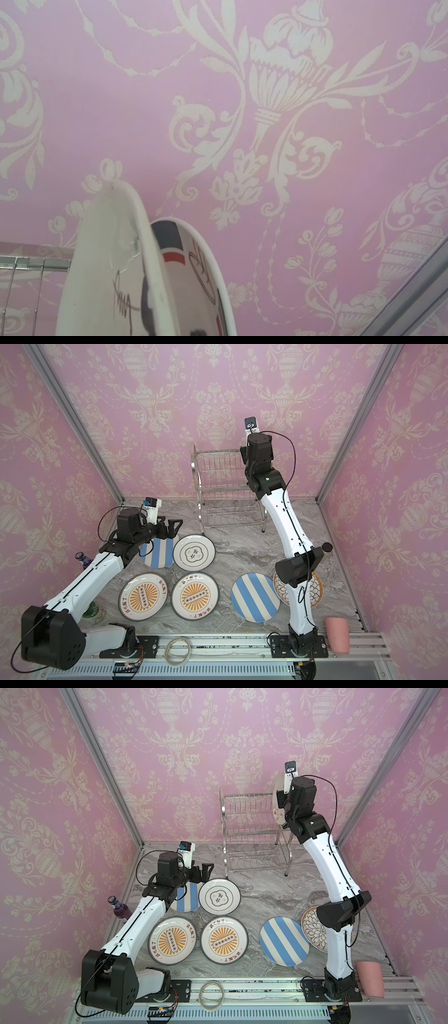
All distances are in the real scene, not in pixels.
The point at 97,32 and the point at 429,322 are 0.555 metres apart.
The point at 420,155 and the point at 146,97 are 0.301 metres apart.
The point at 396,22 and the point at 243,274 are 0.293 metres apart.
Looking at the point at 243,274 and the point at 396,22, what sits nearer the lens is the point at 396,22.
